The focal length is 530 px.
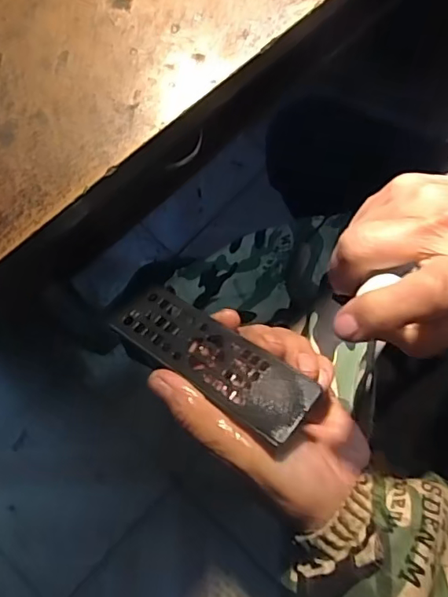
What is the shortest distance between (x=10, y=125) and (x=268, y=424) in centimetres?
19.8

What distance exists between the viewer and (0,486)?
0.966m

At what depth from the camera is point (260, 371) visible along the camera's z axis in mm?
290

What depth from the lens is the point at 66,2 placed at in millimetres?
278

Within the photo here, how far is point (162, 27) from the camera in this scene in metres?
0.280

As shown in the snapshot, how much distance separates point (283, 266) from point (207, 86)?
14.45 inches

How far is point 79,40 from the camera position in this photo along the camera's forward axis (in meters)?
0.275

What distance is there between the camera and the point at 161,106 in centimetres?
27.0

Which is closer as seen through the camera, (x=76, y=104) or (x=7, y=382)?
(x=76, y=104)

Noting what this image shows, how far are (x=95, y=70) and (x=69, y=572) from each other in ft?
2.968

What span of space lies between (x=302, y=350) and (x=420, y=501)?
0.323ft

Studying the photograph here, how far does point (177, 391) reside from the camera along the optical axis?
0.952ft

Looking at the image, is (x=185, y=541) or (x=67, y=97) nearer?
(x=67, y=97)

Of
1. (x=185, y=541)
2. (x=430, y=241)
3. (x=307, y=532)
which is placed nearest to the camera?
(x=430, y=241)

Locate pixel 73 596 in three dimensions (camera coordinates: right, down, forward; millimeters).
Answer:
(-250, 492, 935)

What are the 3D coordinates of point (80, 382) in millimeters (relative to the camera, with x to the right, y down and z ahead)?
(-268, 155, 1020)

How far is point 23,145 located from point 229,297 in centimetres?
34.7

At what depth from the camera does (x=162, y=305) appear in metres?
0.327

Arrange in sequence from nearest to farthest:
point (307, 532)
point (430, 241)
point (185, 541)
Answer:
point (430, 241) < point (307, 532) < point (185, 541)

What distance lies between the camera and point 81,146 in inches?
10.38

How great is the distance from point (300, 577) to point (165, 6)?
31.6cm

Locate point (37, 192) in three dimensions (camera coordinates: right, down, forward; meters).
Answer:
(-0.091, -0.053, 0.259)

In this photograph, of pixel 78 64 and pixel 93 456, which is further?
pixel 93 456
